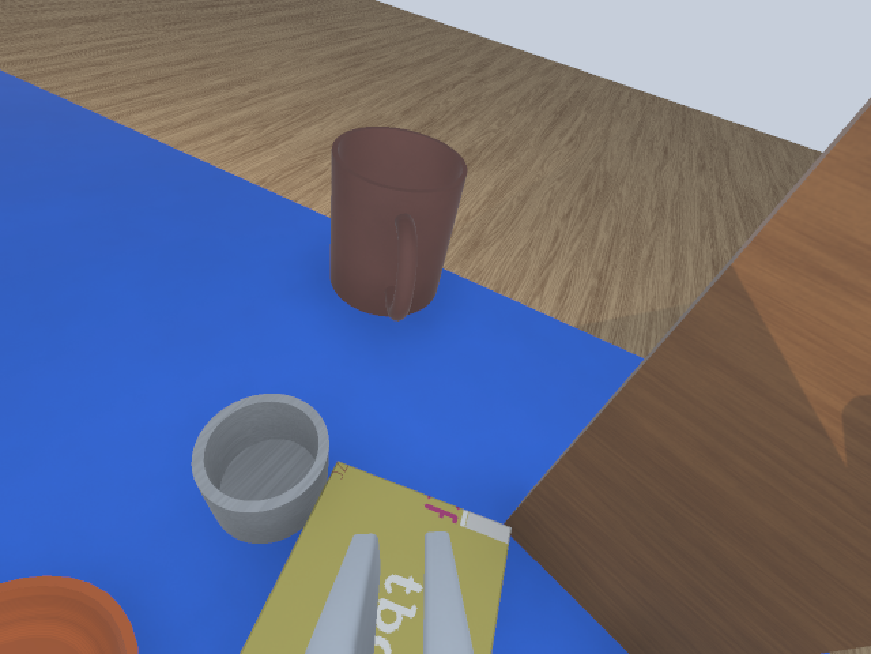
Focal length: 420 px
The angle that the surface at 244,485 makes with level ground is 0°.
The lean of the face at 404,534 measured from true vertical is 90°.
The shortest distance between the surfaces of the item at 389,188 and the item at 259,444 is 6.9 centimetres.
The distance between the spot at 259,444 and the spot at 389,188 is 13.9 centimetres.
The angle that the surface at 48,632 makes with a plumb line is 64°.
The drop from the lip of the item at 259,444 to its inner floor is 3.2 centimetres.
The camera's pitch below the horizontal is 45°.
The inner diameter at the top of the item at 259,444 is 4.2 centimetres.
